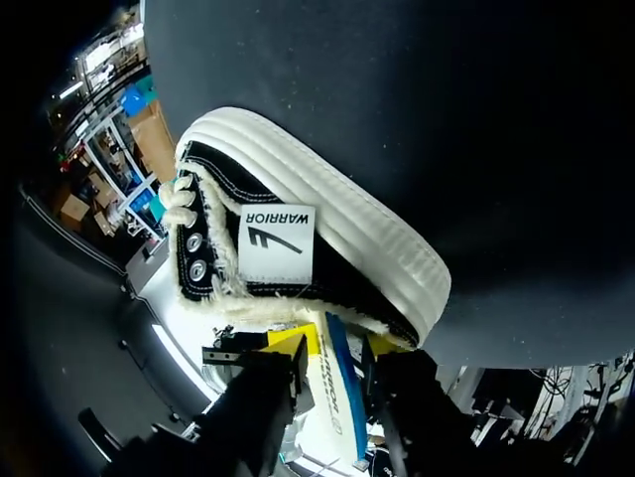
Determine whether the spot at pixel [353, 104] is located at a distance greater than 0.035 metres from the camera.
yep

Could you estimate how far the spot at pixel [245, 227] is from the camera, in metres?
0.089 metres

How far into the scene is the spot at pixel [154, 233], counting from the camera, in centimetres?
254.4 centimetres

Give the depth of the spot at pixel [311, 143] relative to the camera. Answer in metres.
0.100 metres

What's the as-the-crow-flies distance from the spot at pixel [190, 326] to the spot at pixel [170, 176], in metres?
3.018 metres

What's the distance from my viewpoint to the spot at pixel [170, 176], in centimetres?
67.6 centimetres

